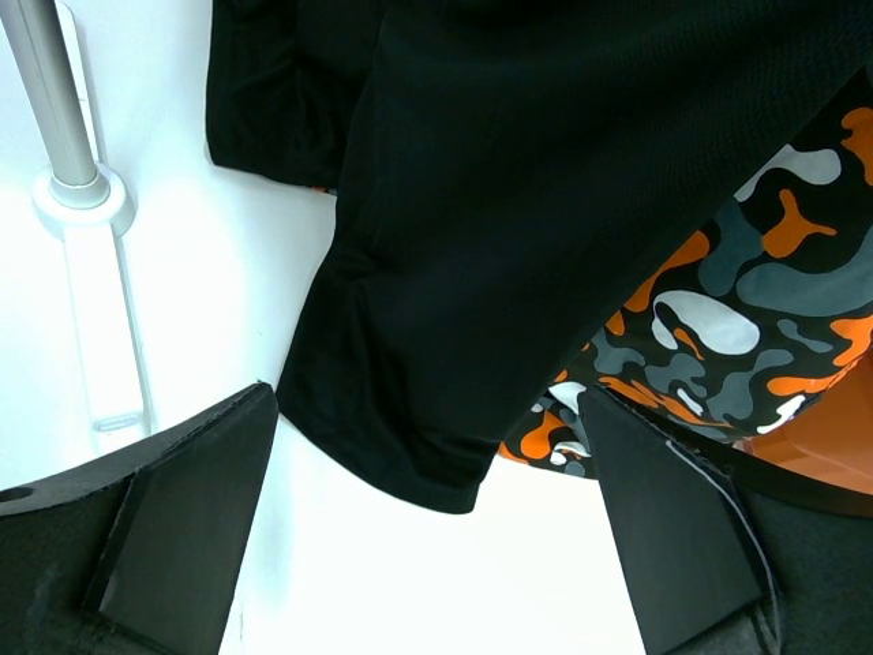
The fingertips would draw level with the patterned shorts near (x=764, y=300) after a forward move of 8.5 cm.
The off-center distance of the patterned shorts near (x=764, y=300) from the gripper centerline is 14.9 cm to the right.
